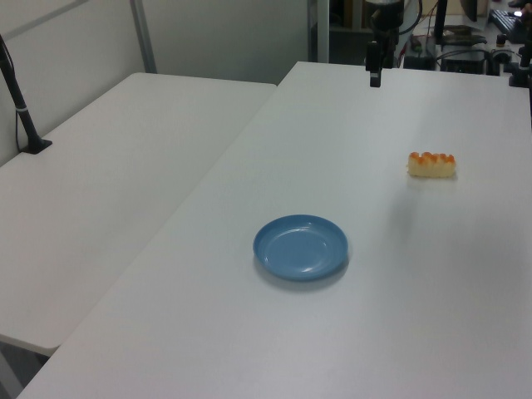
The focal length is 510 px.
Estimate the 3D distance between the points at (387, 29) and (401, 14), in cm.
4.0
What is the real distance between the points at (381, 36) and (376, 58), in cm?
4.5
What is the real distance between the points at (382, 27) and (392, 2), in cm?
5.1
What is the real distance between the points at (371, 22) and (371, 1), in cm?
4.4
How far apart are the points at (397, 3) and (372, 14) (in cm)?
5.3
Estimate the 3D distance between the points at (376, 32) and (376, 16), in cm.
3.1
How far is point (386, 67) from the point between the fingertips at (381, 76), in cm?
4.3
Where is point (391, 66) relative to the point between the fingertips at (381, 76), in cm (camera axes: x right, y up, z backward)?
2.7, 2.9, -2.1
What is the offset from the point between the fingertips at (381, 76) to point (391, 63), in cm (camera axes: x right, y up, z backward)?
2.4, 3.4, -1.8
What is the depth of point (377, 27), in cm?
99.7
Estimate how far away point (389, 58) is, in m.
1.11
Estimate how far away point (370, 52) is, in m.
1.00
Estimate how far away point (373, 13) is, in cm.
98.6
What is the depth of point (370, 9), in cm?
98.8
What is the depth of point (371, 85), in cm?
106.0
